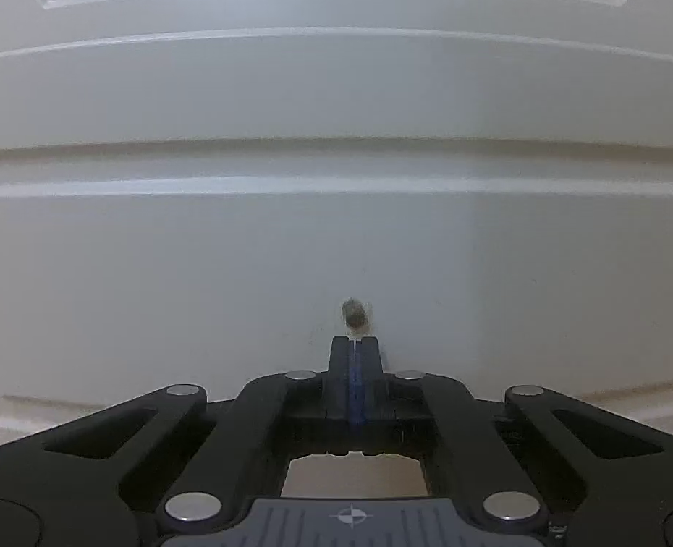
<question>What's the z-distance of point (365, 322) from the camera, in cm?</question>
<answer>~18.5cm.</answer>
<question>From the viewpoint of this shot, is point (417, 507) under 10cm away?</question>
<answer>Yes.</answer>
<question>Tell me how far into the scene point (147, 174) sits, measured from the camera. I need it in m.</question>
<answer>~0.171m.</answer>
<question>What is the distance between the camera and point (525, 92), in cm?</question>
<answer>~16.7cm.</answer>
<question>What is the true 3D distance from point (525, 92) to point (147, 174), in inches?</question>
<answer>~5.1in.</answer>
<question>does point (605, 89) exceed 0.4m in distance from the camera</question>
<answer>No.</answer>
